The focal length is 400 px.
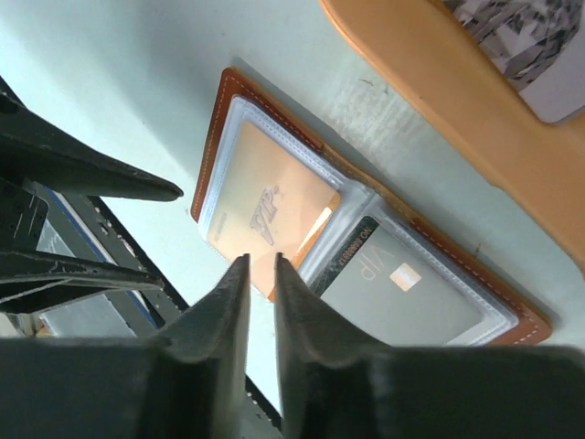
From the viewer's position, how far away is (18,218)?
18.7 cm

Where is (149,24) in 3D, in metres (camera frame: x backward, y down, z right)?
(-0.193, -0.098, -0.072)

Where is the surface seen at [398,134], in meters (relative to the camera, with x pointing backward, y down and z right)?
(-0.139, -0.029, 0.037)

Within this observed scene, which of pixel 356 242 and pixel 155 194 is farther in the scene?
pixel 155 194

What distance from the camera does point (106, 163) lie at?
16.8cm

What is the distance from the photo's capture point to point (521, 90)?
10.5 centimetres

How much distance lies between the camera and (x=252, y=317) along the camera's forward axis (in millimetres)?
253

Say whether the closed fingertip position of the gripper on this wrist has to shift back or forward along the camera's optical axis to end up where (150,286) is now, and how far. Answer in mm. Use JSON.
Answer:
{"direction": "forward", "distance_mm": 26}

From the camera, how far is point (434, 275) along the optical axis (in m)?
0.144

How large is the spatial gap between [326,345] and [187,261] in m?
0.219

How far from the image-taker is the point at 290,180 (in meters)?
0.165

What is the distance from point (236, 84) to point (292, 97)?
0.028 m

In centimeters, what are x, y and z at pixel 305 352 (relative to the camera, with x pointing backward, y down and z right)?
(-6.3, 2.1, 0.2)

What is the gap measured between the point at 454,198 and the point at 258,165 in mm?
80

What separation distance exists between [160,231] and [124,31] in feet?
0.437

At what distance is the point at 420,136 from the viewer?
135mm

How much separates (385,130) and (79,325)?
0.527 meters

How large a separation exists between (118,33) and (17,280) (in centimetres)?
14.4

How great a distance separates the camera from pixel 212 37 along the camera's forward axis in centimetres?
17.2

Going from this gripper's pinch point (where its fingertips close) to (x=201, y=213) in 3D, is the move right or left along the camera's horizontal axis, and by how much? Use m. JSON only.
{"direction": "left", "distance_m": 0.039}

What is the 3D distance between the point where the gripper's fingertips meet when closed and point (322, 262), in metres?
0.037

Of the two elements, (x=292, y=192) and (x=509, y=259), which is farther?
(x=292, y=192)

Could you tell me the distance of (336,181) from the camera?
0.153 metres

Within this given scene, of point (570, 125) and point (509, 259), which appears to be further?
point (509, 259)

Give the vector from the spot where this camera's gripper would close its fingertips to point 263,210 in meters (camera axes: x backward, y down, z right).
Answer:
(-0.034, -0.021, -0.002)

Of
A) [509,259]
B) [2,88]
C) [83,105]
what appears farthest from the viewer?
[2,88]

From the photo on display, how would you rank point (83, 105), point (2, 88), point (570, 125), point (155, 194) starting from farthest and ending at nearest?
point (2, 88), point (83, 105), point (155, 194), point (570, 125)
